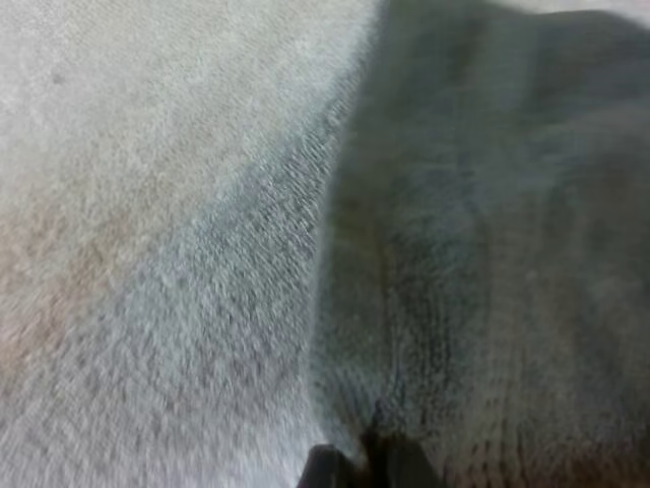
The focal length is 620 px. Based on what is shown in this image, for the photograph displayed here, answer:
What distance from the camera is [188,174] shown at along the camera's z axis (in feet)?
0.811

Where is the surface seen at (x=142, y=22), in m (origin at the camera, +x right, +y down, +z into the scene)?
(-0.080, -0.095, 0.255)

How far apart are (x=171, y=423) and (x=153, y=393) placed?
0.042ft

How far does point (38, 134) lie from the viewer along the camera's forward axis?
24.4cm

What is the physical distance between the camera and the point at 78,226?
0.789 feet

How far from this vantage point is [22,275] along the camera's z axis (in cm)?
23.6

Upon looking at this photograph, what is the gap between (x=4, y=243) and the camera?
0.237m

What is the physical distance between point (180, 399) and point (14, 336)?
0.066 meters

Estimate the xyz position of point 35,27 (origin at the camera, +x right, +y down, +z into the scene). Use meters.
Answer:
(-0.122, -0.091, 0.250)

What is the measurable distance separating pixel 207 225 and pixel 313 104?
0.066m

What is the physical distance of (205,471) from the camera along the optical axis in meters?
0.232

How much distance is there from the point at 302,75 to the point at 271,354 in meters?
0.115

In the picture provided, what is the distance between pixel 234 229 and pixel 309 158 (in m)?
0.042

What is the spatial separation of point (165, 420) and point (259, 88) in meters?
0.136

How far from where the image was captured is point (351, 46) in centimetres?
26.2

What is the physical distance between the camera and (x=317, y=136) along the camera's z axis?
0.255 metres

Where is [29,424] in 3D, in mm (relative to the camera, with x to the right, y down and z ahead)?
(-114, 62, 229)

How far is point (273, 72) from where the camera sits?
10.10 inches
